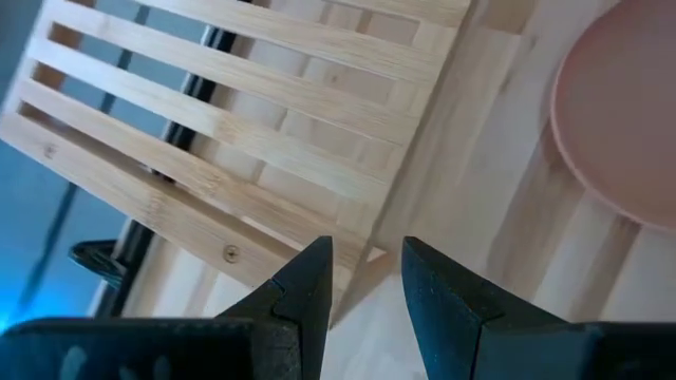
1. camera view, up or down, to get the fingers pointed at the brown plate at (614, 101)
up
2. The brown plate on the left side of the tool? Answer yes or no.
no
